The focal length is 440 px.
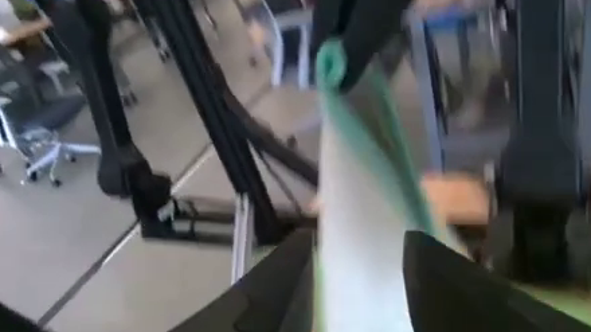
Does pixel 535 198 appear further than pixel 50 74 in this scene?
No

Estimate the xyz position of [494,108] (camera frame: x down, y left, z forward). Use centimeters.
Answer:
(-27.0, -93.4, 203.2)

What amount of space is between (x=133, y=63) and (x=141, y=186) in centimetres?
494.5

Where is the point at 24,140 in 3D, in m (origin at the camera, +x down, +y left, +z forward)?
(-0.196, 2.102, 3.511)

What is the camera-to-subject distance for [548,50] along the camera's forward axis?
383mm

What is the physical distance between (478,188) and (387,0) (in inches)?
22.17

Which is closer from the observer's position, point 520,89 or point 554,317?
point 554,317

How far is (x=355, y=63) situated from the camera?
0.461 ft

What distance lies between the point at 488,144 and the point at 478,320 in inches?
79.99

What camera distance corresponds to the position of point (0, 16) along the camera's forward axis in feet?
11.728

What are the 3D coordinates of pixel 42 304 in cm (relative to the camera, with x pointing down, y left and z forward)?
(71.3, 130.2, 228.7)

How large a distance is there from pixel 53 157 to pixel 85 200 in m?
0.753

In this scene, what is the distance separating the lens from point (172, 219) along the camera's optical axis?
2.602 ft

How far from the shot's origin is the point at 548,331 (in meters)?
0.060

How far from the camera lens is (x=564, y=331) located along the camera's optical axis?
6.1 centimetres

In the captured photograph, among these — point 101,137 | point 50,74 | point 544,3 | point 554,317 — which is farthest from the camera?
point 50,74

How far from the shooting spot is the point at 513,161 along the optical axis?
421mm

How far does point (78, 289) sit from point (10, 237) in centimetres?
99.1

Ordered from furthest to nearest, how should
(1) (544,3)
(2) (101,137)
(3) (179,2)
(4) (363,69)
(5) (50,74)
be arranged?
(5) (50,74), (2) (101,137), (3) (179,2), (1) (544,3), (4) (363,69)

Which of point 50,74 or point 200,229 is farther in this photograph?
point 50,74

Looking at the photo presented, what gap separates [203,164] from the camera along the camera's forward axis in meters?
3.033

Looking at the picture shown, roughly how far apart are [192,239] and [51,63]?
363.6 centimetres

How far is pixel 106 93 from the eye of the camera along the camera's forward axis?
2.325ft
